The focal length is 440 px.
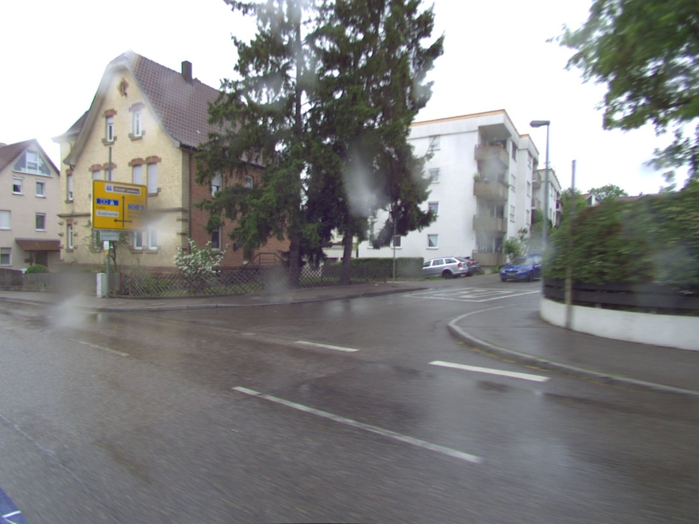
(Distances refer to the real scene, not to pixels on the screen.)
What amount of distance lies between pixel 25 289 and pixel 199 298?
17.4 m

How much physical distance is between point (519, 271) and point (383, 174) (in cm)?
1159

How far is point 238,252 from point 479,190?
1987 cm

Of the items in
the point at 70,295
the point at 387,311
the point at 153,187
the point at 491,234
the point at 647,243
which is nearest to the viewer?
the point at 647,243

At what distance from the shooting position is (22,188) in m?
35.6

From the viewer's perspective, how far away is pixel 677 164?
10692 mm

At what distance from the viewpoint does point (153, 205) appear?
22779mm

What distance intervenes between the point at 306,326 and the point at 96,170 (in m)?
21.5

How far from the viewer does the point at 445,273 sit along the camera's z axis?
29.2 meters

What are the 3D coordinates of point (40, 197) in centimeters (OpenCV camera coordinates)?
(-2731, -553, 3686)

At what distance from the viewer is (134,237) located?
23.7 m

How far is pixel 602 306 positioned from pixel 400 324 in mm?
4178

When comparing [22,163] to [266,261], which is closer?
[266,261]

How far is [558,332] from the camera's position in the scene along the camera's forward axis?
29.4 feet

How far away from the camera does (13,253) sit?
1381 inches

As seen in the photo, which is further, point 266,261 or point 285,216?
point 266,261

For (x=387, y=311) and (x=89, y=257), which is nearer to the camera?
(x=387, y=311)

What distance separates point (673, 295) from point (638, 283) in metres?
0.50

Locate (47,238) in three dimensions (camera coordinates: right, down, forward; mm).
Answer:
(-27070, -2091, 37441)

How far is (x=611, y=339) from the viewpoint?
7.59 meters

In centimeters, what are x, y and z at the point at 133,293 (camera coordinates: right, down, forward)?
(-905, 129, 1777)

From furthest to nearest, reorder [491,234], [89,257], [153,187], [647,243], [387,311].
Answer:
[491,234] → [89,257] → [153,187] → [387,311] → [647,243]

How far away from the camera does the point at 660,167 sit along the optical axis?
1160 centimetres
